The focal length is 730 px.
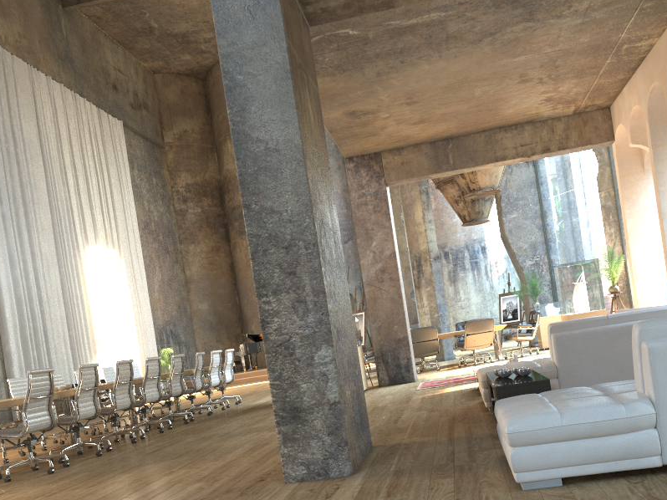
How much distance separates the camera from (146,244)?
24.2 metres

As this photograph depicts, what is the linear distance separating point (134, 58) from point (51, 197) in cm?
968

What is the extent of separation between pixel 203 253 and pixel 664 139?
1994 centimetres

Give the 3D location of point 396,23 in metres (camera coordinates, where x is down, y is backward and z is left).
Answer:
(-2.19, -7.63, -0.62)

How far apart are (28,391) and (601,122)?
9346 millimetres

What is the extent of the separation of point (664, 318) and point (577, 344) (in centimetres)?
311

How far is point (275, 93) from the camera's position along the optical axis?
188 inches

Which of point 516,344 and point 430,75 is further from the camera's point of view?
point 516,344

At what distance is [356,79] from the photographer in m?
8.99

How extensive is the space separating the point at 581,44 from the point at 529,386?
544 cm

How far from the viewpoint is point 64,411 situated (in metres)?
9.26

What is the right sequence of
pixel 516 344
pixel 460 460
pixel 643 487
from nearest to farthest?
pixel 643 487 < pixel 460 460 < pixel 516 344

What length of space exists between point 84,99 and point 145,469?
1722 centimetres

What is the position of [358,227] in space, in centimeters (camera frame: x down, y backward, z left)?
(-37, -1241, -42)

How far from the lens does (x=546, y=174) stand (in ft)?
89.7

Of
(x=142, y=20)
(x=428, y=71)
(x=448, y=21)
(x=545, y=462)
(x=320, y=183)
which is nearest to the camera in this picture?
(x=545, y=462)

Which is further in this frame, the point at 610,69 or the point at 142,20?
the point at 142,20

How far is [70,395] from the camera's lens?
26.2 feet

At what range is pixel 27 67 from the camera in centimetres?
1868

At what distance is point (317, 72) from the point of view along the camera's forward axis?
8568mm

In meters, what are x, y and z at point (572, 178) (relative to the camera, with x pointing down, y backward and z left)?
(-2.68, -28.73, -9.12)

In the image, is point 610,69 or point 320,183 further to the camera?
point 610,69

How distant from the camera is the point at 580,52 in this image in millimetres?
9257
